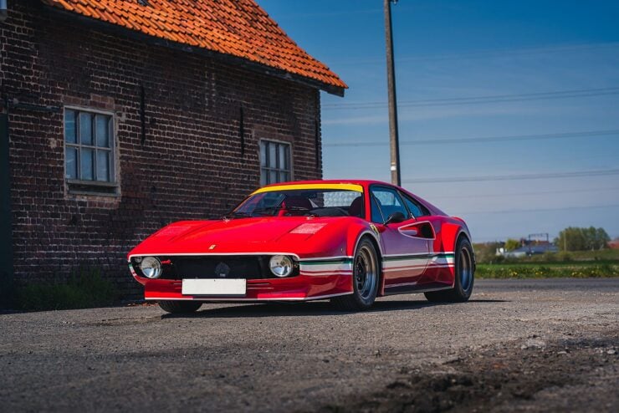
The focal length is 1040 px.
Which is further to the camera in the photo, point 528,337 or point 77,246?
point 77,246

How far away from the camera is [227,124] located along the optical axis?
16.6 meters

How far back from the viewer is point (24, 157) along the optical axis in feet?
41.4

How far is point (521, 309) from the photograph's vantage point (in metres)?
9.38

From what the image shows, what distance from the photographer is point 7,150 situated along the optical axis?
12.4 m

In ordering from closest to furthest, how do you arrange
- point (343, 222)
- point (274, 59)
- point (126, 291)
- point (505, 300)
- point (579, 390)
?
point (579, 390) → point (343, 222) → point (505, 300) → point (126, 291) → point (274, 59)

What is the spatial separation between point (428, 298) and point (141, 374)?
270 inches

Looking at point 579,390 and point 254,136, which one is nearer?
point 579,390

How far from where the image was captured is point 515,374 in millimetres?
4828

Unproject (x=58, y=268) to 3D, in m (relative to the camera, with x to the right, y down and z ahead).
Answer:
(-3.14, 0.78, 12.96)

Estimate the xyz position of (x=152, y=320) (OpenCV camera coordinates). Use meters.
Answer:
(-1.34, 0.97, 8.85)

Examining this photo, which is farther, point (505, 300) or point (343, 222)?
point (505, 300)

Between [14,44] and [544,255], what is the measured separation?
52.4m

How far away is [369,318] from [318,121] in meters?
11.4

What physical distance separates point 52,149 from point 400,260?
5.17 meters

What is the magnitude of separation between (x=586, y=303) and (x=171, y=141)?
7.15m

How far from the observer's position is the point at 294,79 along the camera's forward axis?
17562 millimetres

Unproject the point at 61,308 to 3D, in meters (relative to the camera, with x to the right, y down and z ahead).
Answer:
(-2.86, 1.18, 11.99)

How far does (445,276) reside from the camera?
10961 millimetres

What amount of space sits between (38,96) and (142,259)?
446 centimetres

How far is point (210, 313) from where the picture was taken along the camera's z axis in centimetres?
972

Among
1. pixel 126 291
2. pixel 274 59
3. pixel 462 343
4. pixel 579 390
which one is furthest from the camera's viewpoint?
pixel 274 59

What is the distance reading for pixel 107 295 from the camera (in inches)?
531
